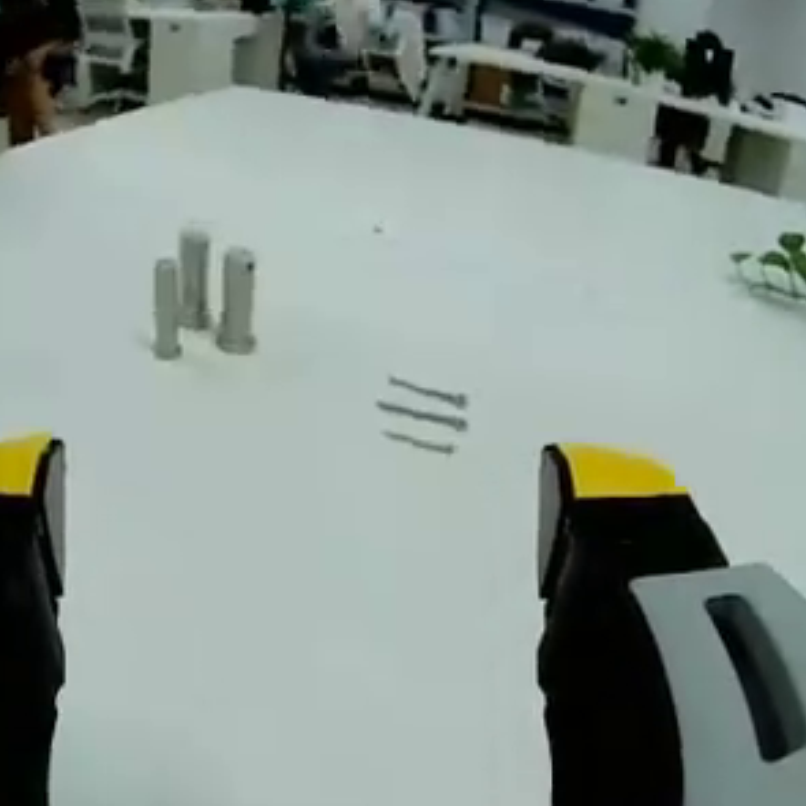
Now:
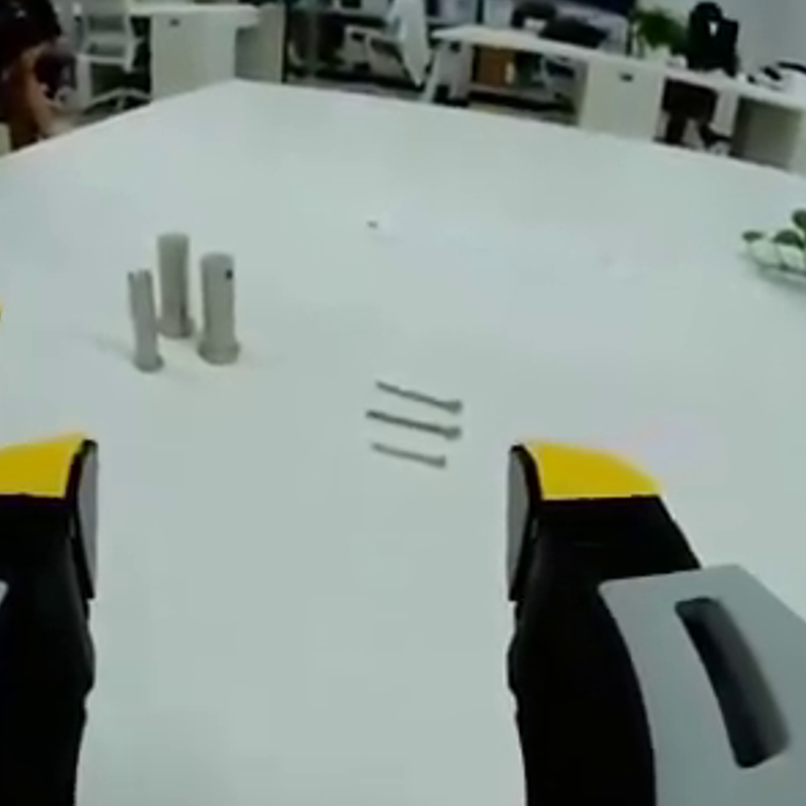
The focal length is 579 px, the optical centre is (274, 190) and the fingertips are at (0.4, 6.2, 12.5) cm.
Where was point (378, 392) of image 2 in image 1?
[390, 385]
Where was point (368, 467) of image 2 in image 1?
[381, 459]
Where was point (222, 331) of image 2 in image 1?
[240, 324]
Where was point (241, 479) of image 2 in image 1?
[262, 460]
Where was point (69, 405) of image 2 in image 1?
[86, 391]
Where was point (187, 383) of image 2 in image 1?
[205, 373]
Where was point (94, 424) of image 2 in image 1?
[101, 413]
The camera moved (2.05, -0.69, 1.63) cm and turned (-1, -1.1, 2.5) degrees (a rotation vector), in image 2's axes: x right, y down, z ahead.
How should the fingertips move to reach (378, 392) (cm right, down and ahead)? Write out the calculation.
In image 1: (390, 385)
Lens distortion: small
Without the rotation = (390, 385) rotated by (1, 1.1, -2.5) degrees = (409, 369)
Disparity in x = 409 − 378 = 31 px
Pixels from centre = 409 − 274 = 135 px
Depth = (focal length × move right − pixels from centre × move ahead) / disparity = (579 × 2.05 − 135 × 1.63) / 31 = (1186.95 − 220.05) / 31 = 966.9 / 31 = 31.2 cm
Right of the camera ≈ 5.9 cm
Down from the camera ≈ 11.5 cm
From the fingertips = (right, down, depth) − fingertips = (5.9, 11.5, 31.2) − (0.4, 6.2, 12.5) = (5.5, 5.3, 18.7) cm
Between the fingers? no
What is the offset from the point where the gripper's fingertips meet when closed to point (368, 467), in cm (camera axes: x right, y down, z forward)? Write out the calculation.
In image 1: (381, 459)
Lens distortion: too large to triangulate
Depth ≈ 25.9 cm
Right of the camera ≈ 4.6 cm
Down from the camera ≈ 13.6 cm
From the fingertips = (right, down, depth) − fingertips = (4.6, 13.6, 25.9) − (0.4, 6.2, 12.5) = (4.2, 7.4, 13.4) cm
Between the fingers? no
